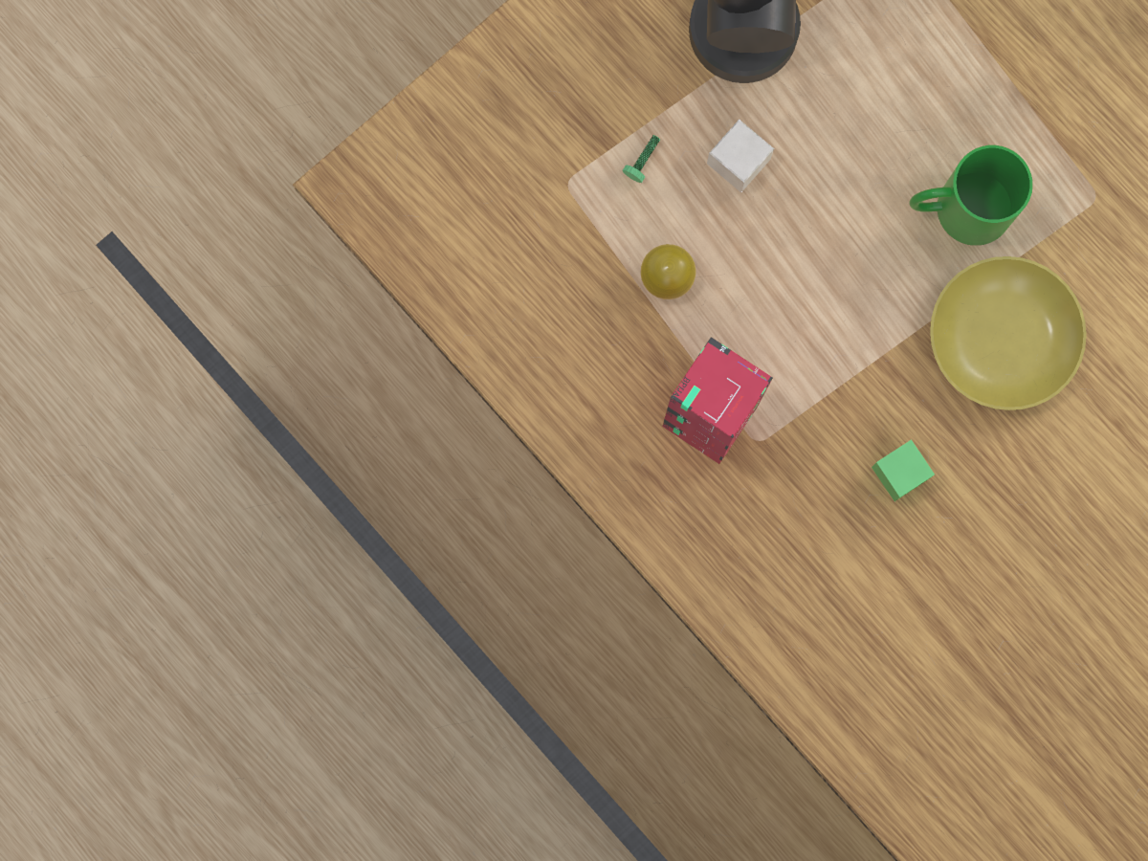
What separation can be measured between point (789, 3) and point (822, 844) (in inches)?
47.73

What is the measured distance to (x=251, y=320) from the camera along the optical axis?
320.7 cm

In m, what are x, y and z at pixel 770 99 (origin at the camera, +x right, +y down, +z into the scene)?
(0.205, -0.345, 2.516)

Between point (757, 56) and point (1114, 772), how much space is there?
813 millimetres

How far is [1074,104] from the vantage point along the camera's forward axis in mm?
2516

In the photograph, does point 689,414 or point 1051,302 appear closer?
point 689,414

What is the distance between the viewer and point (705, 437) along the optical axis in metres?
2.360

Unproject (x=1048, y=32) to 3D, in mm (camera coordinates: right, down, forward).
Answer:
(497, -418, 2527)

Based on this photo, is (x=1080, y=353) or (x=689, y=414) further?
(x=1080, y=353)

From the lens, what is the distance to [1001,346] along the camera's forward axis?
2.477m

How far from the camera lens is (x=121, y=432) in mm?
3186

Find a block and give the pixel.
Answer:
[902,470]

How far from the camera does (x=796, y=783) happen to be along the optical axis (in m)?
3.126

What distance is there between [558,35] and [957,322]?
512 mm

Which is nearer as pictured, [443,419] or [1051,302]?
[1051,302]

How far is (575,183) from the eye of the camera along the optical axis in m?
2.504

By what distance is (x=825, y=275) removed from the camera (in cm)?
249.1

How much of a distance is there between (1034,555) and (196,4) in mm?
1455

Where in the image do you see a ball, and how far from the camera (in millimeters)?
[668,272], 2434 millimeters
